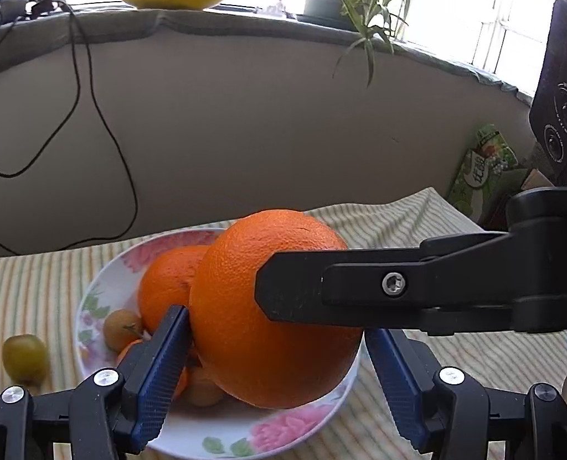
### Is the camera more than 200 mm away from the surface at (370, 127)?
yep

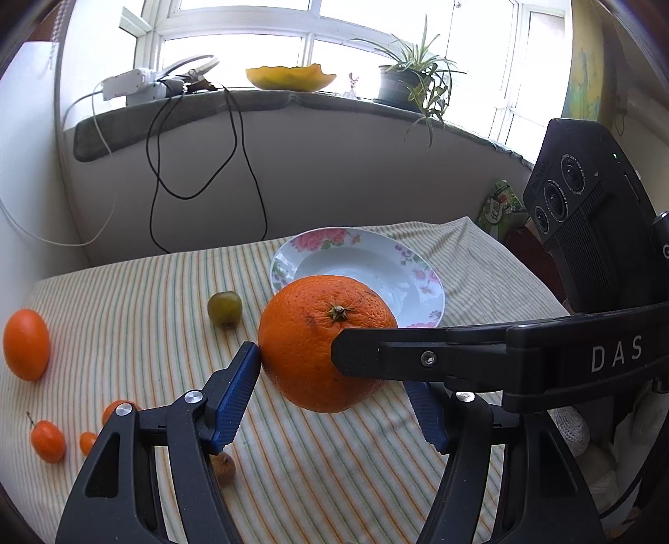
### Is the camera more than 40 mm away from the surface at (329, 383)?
yep

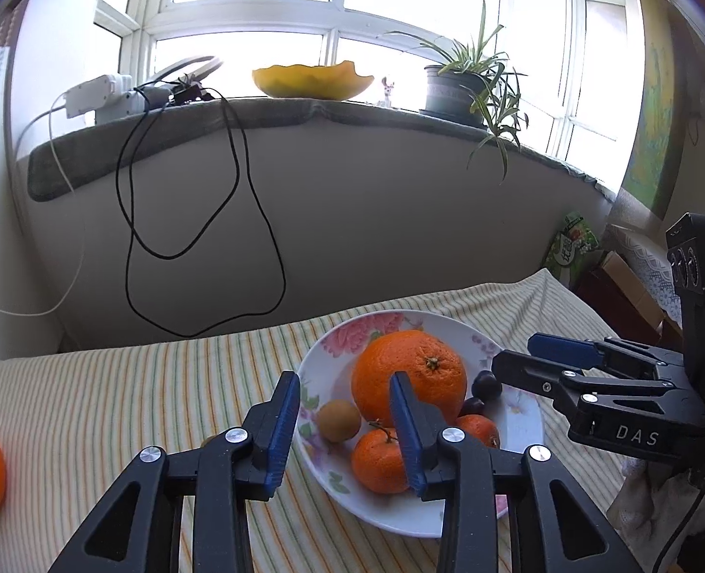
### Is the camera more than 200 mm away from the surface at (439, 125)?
yep

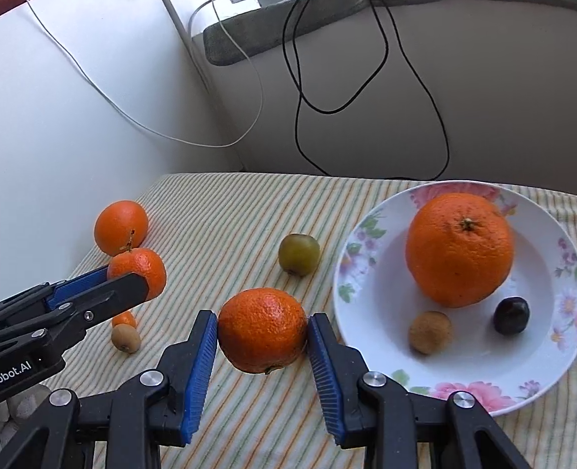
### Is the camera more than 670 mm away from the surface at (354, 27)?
nope

